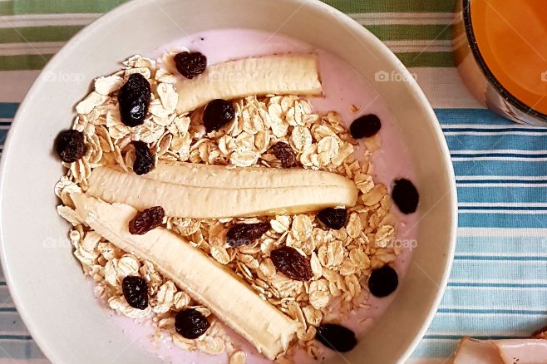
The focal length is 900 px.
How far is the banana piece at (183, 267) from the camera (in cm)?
32.7
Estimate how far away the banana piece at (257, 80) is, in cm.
33.2
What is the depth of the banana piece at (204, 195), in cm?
32.6
